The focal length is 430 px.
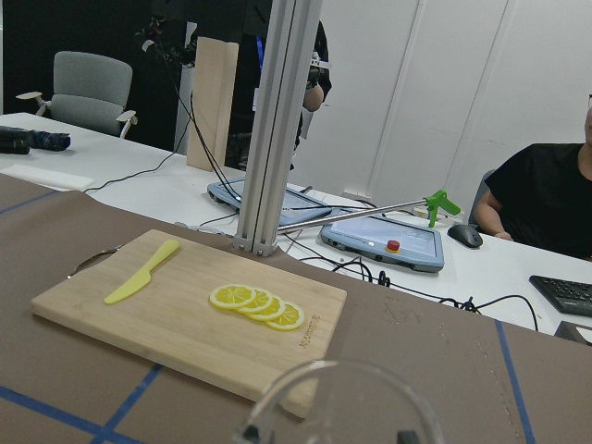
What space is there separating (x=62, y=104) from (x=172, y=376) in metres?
2.510

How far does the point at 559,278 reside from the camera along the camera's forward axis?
3.648 feet

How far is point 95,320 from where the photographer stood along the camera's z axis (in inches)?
18.73

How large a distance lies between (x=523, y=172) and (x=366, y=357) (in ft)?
4.161

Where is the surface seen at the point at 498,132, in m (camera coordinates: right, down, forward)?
(1.102, -0.483, 2.345)

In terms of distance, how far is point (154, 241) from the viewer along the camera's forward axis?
2.159ft

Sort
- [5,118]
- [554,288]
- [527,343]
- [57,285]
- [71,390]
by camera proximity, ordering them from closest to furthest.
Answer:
[71,390]
[57,285]
[527,343]
[554,288]
[5,118]

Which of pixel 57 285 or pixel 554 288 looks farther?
pixel 554 288

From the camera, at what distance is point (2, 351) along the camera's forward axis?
1.421 ft

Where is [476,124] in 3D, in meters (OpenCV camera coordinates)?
(0.989, -0.530, 2.354)

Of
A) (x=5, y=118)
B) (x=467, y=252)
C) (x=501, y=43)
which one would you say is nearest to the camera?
(x=467, y=252)

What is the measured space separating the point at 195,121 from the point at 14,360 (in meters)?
1.016

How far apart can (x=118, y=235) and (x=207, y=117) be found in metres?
0.724

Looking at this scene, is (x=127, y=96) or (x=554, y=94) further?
(x=127, y=96)

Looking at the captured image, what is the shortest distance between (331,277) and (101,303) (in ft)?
1.120

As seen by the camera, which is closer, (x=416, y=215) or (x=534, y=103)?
(x=416, y=215)

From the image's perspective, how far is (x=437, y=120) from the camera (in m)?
2.394

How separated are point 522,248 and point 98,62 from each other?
2377mm

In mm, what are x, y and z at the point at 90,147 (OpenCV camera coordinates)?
(-666, -236, 1377)

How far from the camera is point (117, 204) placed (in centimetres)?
103.0

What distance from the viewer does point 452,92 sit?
2.327 meters

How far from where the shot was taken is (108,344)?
469mm

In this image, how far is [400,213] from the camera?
4.237 ft
